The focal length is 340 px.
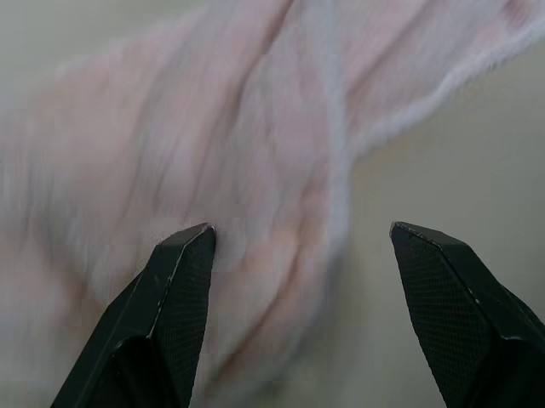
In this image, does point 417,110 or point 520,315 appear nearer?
point 520,315

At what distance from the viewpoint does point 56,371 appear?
0.098 meters

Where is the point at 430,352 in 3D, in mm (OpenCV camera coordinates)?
(37, 35, 78)

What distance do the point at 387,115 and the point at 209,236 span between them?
0.298ft

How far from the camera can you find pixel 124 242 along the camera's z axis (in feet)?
0.354

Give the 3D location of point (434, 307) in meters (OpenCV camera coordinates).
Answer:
(0.037, 0.023, 0.076)

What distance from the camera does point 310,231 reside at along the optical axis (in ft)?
0.367

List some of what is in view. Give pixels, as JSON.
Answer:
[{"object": "pink cloth", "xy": [239, 127]}]

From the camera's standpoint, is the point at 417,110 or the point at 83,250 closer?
the point at 83,250

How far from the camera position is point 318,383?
0.330 feet

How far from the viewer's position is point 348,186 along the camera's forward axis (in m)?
0.121

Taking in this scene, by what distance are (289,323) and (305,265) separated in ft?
0.061

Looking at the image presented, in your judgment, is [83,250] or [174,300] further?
[83,250]

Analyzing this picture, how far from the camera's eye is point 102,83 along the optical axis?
0.485 feet

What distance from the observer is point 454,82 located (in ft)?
0.491

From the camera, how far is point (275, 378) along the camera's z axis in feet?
0.329

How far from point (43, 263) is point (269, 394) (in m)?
0.082

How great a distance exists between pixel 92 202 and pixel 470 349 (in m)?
0.113
